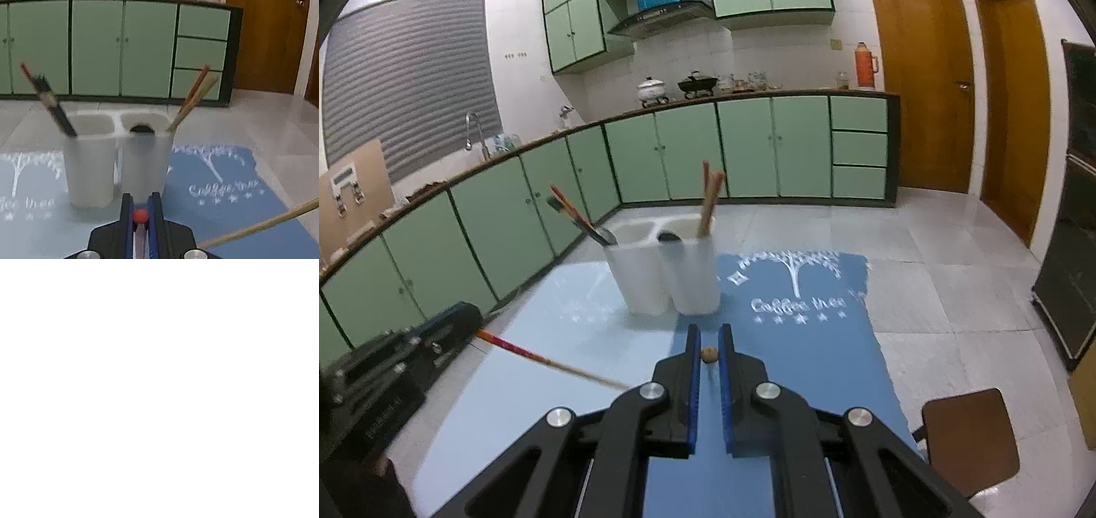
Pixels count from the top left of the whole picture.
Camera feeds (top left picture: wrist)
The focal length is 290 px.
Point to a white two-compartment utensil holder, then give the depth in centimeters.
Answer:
[108,169], 38.2 centimeters

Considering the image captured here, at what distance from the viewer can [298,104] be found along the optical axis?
2.54m

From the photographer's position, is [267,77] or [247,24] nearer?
[247,24]

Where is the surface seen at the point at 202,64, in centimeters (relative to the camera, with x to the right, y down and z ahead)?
(31.6, -46.8, 204.9)

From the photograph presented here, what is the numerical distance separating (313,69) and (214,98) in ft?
4.06

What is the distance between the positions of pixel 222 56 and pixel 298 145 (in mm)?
821

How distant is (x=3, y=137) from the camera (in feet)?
5.04

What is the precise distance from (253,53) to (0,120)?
223.9 centimetres

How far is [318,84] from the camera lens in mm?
2630

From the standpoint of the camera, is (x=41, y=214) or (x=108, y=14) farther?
(x=108, y=14)

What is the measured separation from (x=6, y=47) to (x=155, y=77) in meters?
1.13

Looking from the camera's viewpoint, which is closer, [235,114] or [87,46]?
[87,46]

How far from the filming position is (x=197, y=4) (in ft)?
6.06

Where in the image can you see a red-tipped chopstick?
(140,216)

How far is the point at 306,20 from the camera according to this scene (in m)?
2.50

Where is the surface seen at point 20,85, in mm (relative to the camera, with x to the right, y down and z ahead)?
(-1039, -330, 1995)

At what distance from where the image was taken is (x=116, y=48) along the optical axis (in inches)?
76.67

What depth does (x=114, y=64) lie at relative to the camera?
2000 mm

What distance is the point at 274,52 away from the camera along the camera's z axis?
2624 mm
